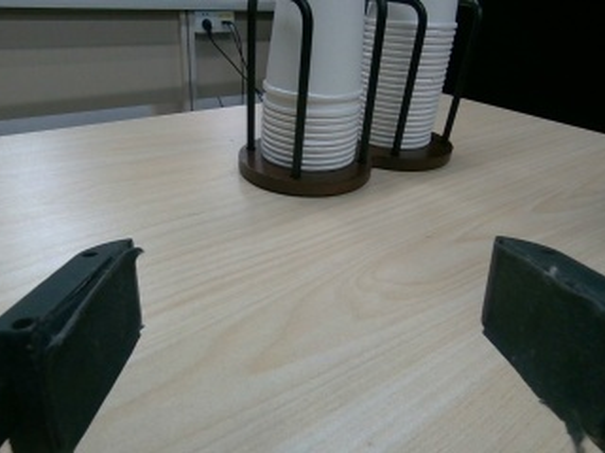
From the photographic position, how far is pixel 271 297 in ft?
0.64

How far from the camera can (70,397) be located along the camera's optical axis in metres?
0.06

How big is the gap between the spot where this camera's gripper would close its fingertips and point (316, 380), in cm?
6.6

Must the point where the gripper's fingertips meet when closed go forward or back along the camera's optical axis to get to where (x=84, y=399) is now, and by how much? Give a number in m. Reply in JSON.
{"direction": "back", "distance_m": 0.046}

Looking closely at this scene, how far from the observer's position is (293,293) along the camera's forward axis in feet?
0.65

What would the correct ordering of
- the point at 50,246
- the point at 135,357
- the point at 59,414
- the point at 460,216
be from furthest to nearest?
the point at 460,216 → the point at 50,246 → the point at 135,357 → the point at 59,414

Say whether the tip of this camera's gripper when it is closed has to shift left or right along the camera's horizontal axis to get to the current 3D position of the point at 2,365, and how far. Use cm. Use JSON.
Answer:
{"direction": "left", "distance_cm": 4.6}

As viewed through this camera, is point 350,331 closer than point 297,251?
Yes

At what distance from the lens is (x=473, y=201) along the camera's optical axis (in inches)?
12.12

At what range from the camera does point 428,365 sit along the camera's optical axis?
0.17m

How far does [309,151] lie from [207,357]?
17.5 cm

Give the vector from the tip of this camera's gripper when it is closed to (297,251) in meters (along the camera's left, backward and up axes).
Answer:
(0.006, -0.117, -0.007)

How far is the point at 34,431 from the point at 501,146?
0.45m

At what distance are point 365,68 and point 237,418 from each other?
0.27m

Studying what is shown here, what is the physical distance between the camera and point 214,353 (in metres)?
0.16

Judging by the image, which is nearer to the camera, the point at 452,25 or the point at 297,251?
the point at 297,251

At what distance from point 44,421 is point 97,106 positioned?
167.4 centimetres

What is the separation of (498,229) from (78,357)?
265 mm

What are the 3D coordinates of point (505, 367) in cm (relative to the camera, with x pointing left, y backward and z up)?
(-8.2, -17.0, -5.7)

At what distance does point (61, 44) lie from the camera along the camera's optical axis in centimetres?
133.2

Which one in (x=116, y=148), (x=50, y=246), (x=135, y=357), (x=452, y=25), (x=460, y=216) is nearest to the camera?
(x=135, y=357)

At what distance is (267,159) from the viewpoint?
1.036 ft

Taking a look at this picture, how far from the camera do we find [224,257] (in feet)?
0.72

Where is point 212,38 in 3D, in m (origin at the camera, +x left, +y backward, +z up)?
(0.353, -1.587, 0.737)

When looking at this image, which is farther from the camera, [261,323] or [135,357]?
[261,323]

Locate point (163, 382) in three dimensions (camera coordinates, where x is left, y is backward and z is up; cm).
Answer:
(5.2, -14.9, -5.8)

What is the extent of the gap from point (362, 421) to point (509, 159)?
1.086 ft
